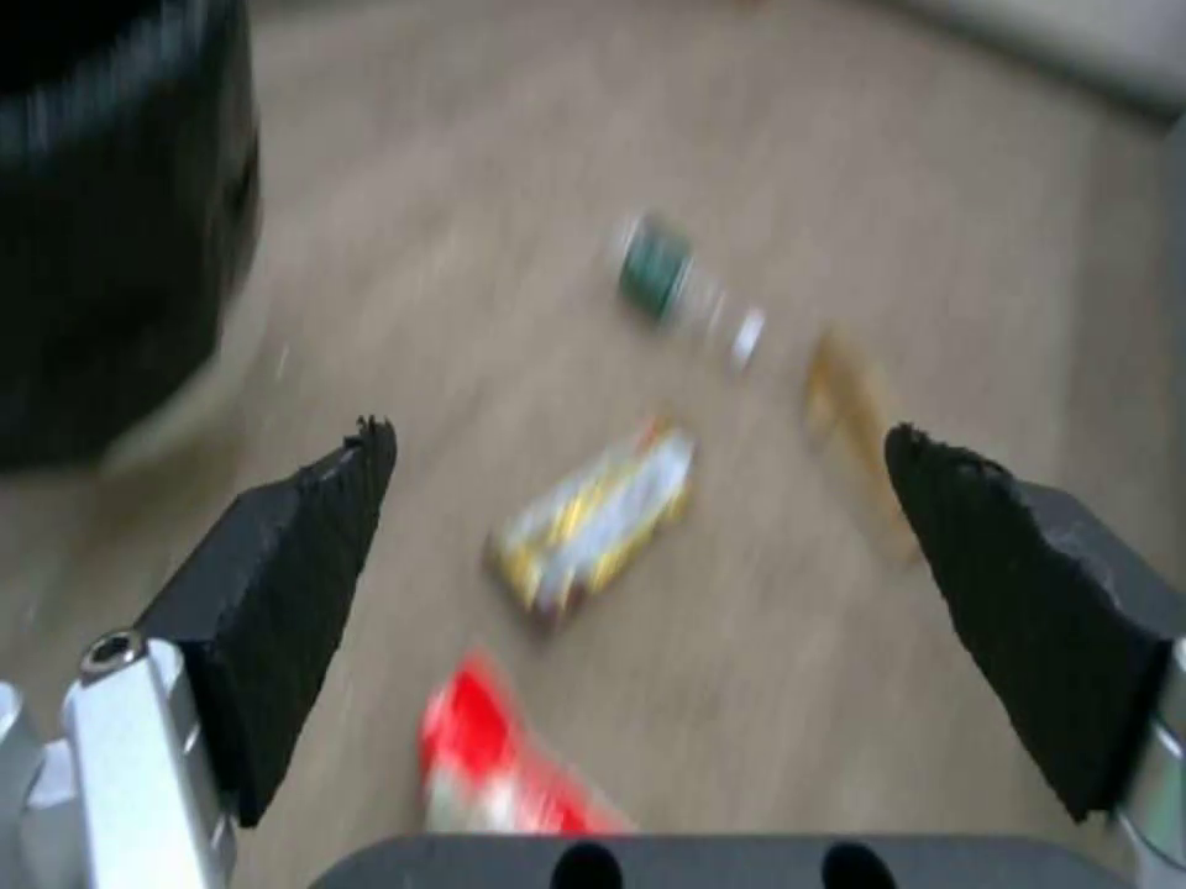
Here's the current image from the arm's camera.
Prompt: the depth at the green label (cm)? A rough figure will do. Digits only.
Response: 61

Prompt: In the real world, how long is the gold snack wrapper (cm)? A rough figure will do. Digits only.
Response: 17

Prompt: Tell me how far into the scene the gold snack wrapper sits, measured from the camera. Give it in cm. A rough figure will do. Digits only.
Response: 43

